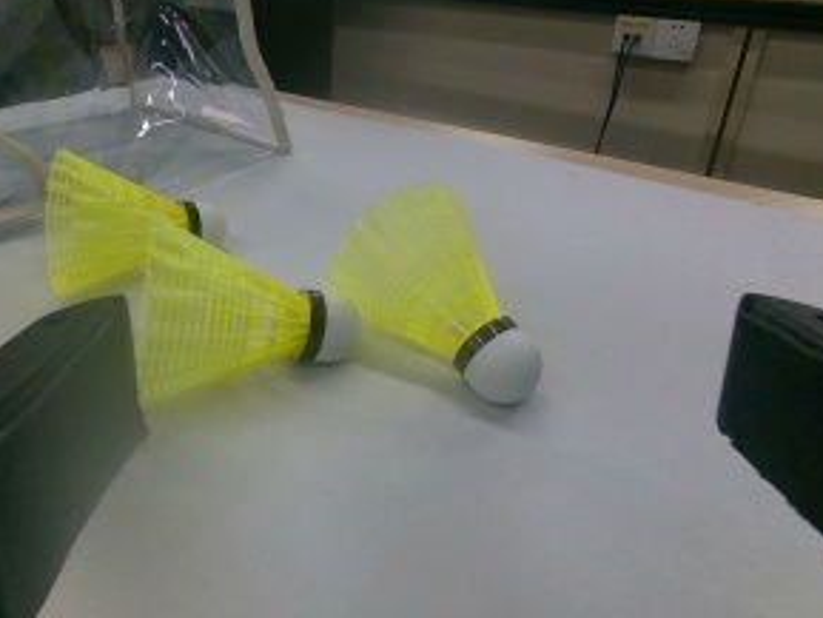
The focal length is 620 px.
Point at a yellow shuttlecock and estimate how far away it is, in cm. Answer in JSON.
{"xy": [408, 271], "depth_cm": 22.6}
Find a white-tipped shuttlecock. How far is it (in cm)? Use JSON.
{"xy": [229, 323], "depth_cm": 20.3}
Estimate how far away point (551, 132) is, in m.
1.621
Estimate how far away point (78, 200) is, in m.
0.254
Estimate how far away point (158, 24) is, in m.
0.370
